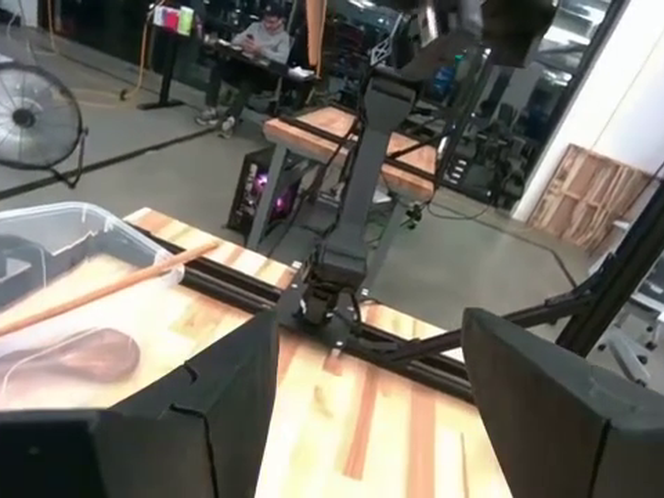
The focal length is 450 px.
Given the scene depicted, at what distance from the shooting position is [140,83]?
4.933 metres

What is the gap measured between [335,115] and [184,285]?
1993mm

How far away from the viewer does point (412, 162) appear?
6.993ft

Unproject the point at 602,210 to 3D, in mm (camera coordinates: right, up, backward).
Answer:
(2915, 410, -4773)

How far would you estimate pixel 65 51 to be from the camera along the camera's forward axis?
4.960 m

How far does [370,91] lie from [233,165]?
11.373 ft

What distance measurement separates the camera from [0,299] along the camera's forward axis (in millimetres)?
548

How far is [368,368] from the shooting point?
70.1 centimetres

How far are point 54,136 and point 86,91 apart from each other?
2.027 m

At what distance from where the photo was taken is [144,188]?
2953 millimetres

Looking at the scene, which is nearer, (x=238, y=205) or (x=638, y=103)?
(x=238, y=205)

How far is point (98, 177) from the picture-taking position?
288.4 cm

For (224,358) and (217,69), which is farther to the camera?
(217,69)

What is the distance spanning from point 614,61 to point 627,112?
1.663 feet

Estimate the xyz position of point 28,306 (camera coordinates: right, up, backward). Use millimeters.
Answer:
(-385, -73, -566)

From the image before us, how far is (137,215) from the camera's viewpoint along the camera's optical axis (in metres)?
0.889

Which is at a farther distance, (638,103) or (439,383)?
(638,103)

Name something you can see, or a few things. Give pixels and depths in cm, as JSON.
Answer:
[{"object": "table", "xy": [271, 65], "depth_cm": 432.0}]
